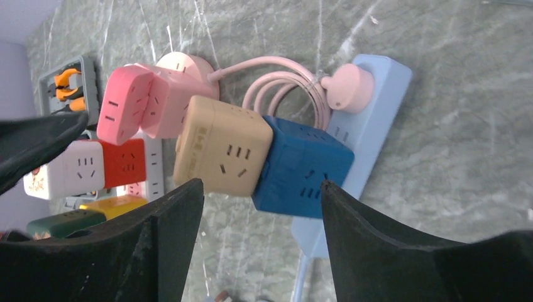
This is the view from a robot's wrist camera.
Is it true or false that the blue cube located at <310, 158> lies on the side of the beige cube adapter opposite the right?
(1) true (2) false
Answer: 2
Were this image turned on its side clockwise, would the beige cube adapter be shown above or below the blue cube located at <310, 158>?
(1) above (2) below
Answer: 1
